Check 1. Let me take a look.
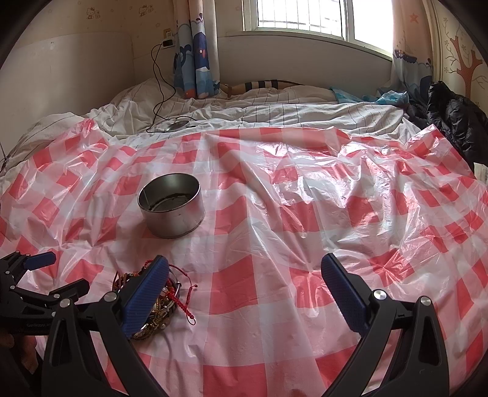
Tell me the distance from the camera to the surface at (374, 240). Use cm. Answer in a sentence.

The estimated depth of the surface at (374, 240) from the camera is 21.9 cm.

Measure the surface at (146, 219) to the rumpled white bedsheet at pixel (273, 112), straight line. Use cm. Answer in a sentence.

As the crow flies, the surface at (146, 219) to the rumpled white bedsheet at pixel (273, 112) is 63.5 cm.

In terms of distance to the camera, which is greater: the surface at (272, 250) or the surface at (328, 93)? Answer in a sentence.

In this photo, of the surface at (272, 250) and the surface at (328, 93), the more distant one is the surface at (328, 93).

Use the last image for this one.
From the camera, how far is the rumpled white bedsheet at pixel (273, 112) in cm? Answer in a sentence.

The camera sees the rumpled white bedsheet at pixel (273, 112) at a depth of 67.6 cm.

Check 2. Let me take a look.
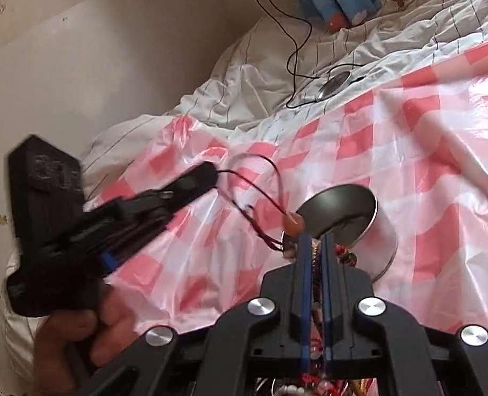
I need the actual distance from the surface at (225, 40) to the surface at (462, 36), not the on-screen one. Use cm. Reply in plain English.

Straight-line distance, the surface at (225, 40) to the surface at (462, 36): 94.6 cm.

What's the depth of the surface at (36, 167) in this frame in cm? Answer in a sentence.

The picture puts the surface at (36, 167) at a depth of 20.4 cm.

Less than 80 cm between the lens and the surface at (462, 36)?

Yes

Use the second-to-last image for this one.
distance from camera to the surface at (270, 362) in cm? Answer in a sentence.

Relative to the camera, the surface at (270, 362) sits at a depth of 10.9 cm.

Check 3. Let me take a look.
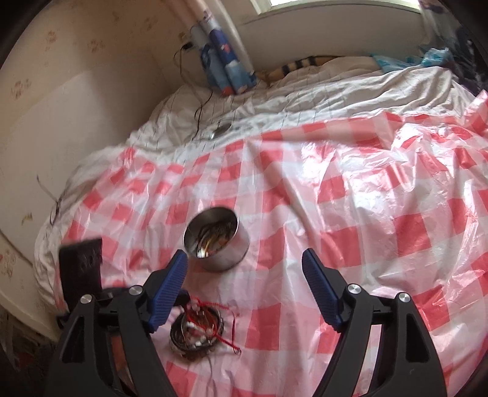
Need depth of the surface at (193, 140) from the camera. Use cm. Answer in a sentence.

The distance from the camera to the surface at (193, 140) comes out to 74.5 cm.

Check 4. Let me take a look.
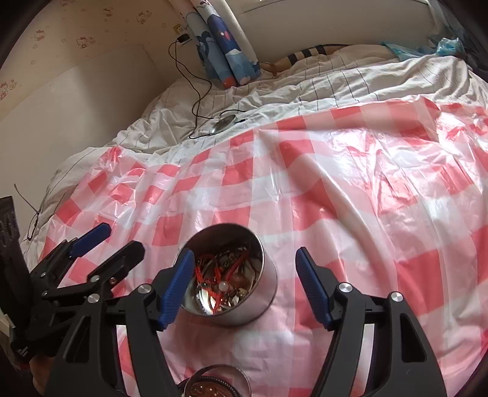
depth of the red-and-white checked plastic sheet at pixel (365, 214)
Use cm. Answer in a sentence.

Along the camera's viewing axis, the red-and-white checked plastic sheet at pixel (365, 214) is 15.9 cm out.

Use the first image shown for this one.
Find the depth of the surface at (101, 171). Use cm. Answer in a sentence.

The scene depth at the surface at (101, 171) is 38.8 cm.

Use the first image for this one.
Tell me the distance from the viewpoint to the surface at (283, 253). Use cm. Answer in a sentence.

Along the camera's viewing axis, the surface at (283, 253) is 21.3 cm out.

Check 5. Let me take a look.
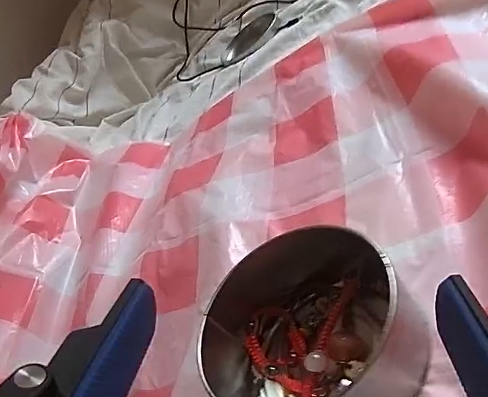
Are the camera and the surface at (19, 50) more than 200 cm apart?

No

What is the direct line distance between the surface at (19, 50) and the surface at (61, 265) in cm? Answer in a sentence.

The vector from the surface at (19, 50) to the surface at (61, 265) has a length of 67.7 cm.

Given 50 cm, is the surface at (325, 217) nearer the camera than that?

Yes

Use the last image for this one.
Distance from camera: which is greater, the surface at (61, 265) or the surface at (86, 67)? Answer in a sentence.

Ranking the surface at (61, 265) and the surface at (86, 67) by depth, the farther comes out as the surface at (86, 67).

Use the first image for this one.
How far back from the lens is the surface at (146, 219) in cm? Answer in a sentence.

The surface at (146, 219) has a depth from the camera of 24.2 cm.

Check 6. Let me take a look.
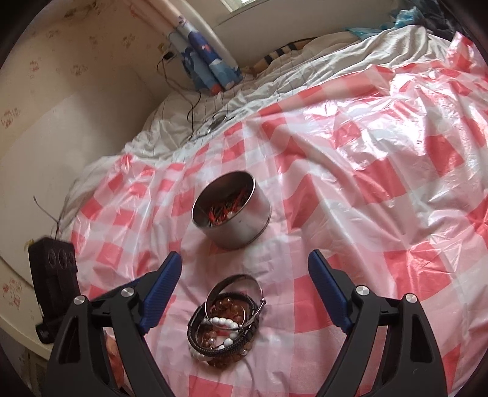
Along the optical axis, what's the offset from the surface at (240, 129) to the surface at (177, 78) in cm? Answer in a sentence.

Compared with the surface at (240, 129), the surface at (177, 78) is farther from the lens by 46.8 cm.

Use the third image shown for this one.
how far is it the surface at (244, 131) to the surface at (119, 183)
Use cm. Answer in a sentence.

The distance from the surface at (244, 131) to the surface at (119, 183) is 43.7 cm.

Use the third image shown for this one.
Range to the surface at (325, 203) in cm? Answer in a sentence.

The surface at (325, 203) sits 27.4 cm from the camera.

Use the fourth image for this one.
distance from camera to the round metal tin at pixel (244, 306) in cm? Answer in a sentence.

In camera coordinates, the round metal tin at pixel (244, 306) has a depth of 13.4 cm.

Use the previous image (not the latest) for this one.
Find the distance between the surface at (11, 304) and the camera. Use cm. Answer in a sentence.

The camera is separated from the surface at (11, 304) by 38.6 cm.

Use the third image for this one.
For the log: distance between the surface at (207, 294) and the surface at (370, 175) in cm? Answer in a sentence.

The distance of the surface at (207, 294) from the surface at (370, 175) is about 32.8 cm.

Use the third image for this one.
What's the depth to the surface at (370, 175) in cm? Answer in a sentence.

Along the camera's viewing axis, the surface at (370, 175) is 26.8 cm out.

